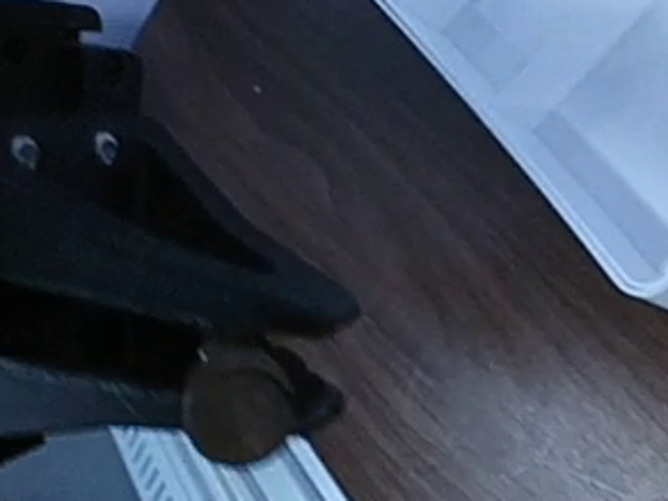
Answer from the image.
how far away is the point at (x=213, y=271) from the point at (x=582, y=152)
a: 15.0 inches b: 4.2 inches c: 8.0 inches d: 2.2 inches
c
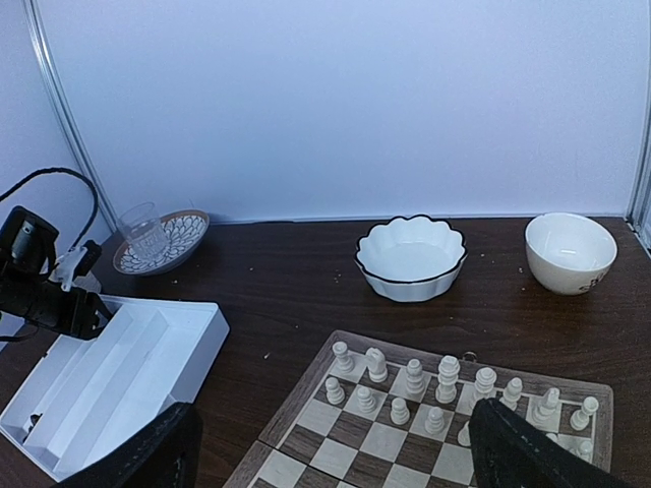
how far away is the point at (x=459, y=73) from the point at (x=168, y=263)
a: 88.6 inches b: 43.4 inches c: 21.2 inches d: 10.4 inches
c
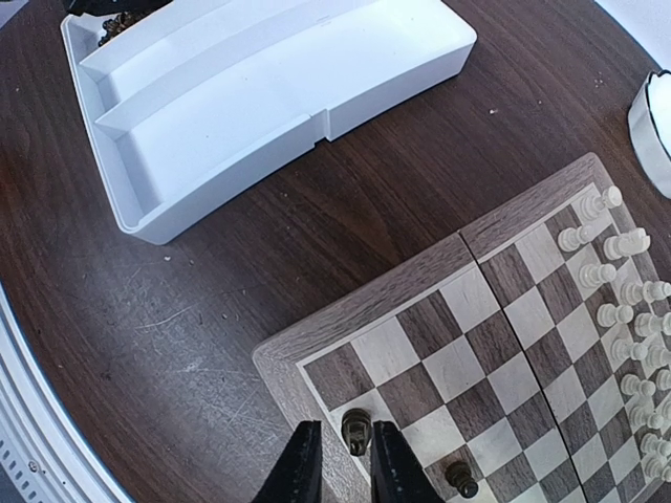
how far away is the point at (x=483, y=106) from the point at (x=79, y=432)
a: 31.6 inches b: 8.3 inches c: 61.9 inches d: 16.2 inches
d
